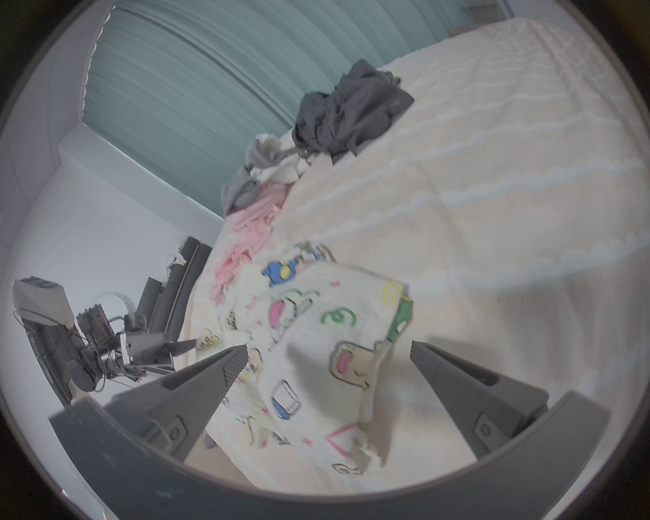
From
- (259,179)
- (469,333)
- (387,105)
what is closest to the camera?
(469,333)

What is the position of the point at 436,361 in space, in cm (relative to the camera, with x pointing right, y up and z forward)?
(4.9, -4.4, 6.2)

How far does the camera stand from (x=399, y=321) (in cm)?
11.5

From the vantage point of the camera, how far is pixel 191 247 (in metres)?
1.76

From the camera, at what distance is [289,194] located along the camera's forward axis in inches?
15.18

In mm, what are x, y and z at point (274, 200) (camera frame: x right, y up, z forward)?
(-110, 131, 368)

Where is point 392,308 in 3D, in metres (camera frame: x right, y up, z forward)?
(0.048, -0.034, 0.117)

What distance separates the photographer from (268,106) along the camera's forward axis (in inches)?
40.48

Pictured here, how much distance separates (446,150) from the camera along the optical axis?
0.15 meters

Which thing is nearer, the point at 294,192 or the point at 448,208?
the point at 448,208

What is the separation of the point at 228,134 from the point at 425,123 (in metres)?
1.70

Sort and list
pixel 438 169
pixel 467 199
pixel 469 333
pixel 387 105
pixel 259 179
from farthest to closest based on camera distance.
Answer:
pixel 259 179
pixel 387 105
pixel 438 169
pixel 467 199
pixel 469 333

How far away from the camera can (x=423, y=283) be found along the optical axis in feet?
0.39

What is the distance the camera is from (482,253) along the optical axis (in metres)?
0.10

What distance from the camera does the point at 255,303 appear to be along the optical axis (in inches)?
6.72

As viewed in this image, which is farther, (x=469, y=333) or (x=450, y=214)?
(x=450, y=214)

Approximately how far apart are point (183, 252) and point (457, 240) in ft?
7.69

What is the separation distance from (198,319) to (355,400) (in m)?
0.54

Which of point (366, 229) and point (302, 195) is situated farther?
point (302, 195)

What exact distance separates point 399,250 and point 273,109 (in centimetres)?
153.1

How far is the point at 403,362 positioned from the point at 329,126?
360 mm

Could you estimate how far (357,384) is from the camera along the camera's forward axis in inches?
3.75

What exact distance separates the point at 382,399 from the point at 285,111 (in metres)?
1.60
